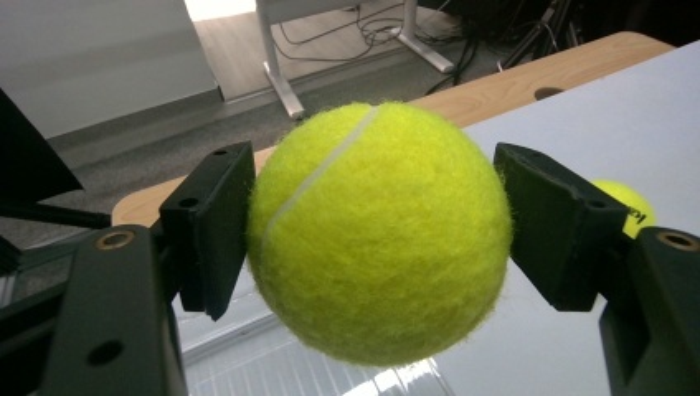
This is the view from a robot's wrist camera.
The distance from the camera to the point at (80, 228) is 47.8 inches.
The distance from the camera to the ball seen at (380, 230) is 3.0 inches.
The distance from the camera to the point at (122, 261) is 2.6 inches.
